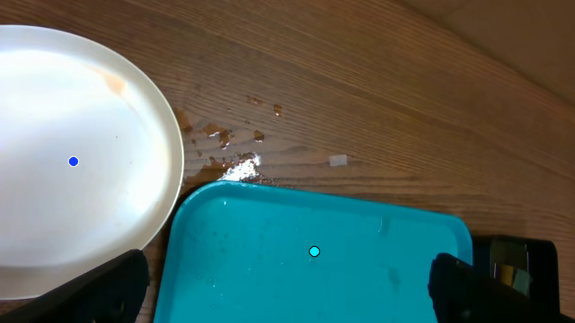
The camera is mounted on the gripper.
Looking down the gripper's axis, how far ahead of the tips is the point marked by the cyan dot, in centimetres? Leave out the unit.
17.4

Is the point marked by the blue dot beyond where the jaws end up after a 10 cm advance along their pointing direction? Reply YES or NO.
YES

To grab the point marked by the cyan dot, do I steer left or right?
right

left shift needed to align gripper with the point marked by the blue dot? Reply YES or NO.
YES

